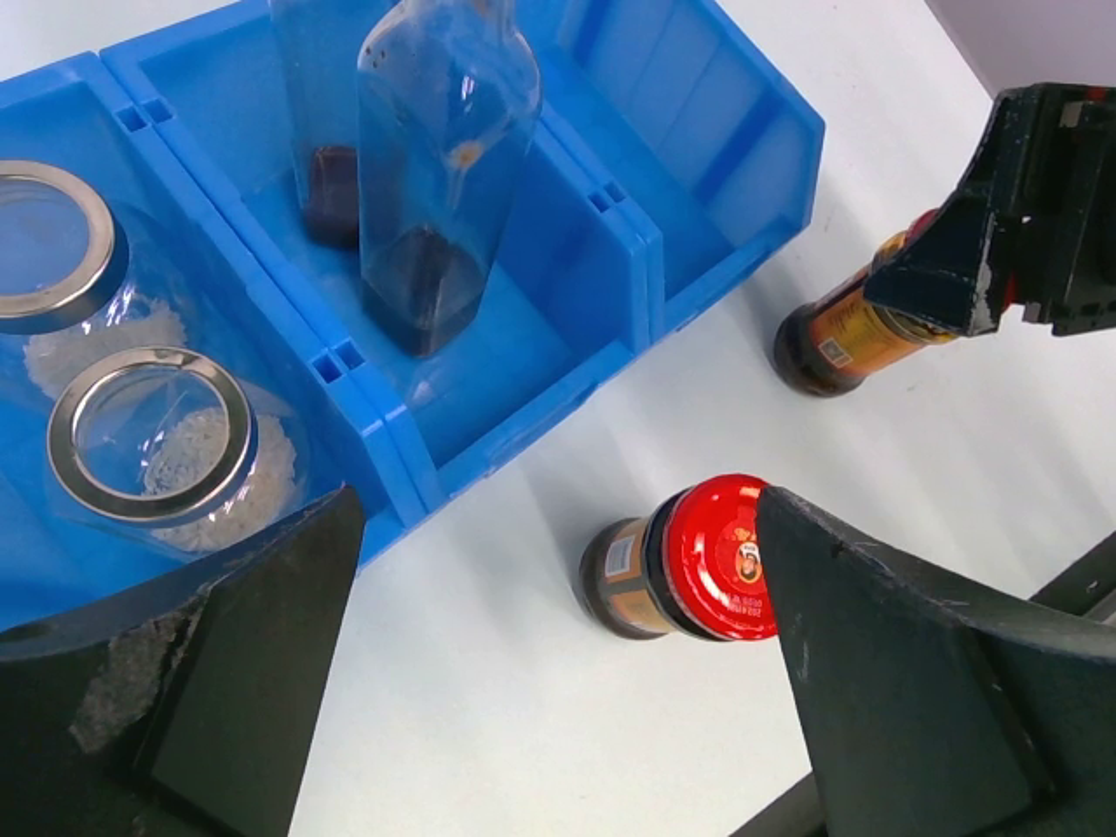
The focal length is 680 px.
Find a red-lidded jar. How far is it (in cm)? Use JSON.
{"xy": [675, 571], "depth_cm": 26.1}
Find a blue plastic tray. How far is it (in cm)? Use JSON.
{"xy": [67, 114], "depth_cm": 28.3}
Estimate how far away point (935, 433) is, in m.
0.484
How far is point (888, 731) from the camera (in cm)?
8.8
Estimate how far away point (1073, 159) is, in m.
0.272
